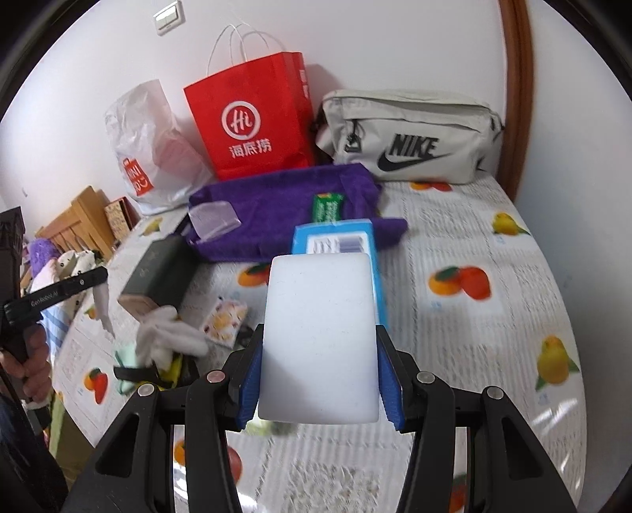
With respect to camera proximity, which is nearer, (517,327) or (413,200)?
(517,327)

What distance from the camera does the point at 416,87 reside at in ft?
1.296

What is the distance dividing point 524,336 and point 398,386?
24.1 centimetres

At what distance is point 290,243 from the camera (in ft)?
1.002

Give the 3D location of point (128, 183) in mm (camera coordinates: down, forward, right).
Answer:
(-217, 449, -491)

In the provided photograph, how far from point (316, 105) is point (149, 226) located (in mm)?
495

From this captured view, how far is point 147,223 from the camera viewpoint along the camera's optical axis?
1.660ft

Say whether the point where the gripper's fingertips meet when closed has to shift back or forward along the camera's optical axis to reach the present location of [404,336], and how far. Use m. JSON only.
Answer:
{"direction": "forward", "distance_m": 0.101}

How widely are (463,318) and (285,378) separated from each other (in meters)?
0.215

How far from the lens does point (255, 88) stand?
34.2cm

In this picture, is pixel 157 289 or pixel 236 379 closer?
pixel 236 379

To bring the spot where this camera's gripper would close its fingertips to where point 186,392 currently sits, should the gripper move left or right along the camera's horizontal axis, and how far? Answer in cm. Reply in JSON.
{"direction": "left", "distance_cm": 4.7}

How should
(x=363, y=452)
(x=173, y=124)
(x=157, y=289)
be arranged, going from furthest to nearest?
1. (x=173, y=124)
2. (x=157, y=289)
3. (x=363, y=452)

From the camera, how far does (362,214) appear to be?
32.5 centimetres

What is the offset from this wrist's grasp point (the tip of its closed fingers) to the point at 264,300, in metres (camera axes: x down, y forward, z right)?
(0.003, 0.161, -0.070)

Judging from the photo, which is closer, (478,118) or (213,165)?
(478,118)

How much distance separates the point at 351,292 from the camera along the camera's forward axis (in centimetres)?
10.7

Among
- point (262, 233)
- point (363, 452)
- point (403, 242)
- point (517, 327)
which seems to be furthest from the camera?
point (262, 233)

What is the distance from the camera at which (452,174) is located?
0.389 meters

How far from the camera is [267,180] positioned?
1.489 ft

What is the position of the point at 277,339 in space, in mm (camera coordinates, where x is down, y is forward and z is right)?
(31, 103, -19)

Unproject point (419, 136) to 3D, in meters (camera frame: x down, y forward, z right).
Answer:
(-0.231, 0.356, 0.172)

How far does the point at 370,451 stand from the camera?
16.0 centimetres

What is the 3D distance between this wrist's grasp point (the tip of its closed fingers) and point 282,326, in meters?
0.032

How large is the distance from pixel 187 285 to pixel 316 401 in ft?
1.009

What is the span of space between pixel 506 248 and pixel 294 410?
35.3cm

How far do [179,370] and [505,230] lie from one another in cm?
48.7
